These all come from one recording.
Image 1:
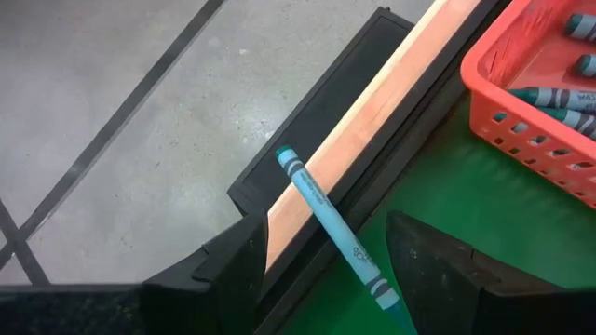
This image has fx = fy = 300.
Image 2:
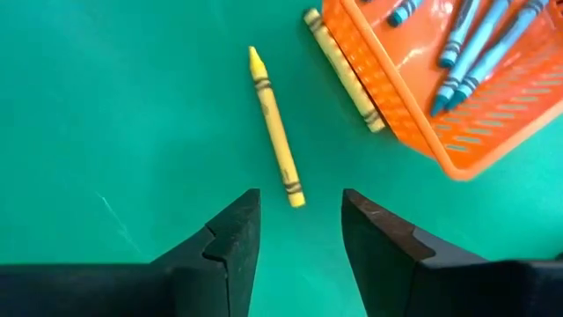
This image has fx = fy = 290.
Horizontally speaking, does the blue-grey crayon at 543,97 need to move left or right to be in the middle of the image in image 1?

Left

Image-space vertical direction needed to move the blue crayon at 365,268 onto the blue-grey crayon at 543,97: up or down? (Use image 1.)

Up

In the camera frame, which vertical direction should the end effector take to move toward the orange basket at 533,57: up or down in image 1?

Up

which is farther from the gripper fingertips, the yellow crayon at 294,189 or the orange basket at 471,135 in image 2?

The orange basket

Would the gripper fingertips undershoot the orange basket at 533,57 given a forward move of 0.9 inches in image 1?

Yes

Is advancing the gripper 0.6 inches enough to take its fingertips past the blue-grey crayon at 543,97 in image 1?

No

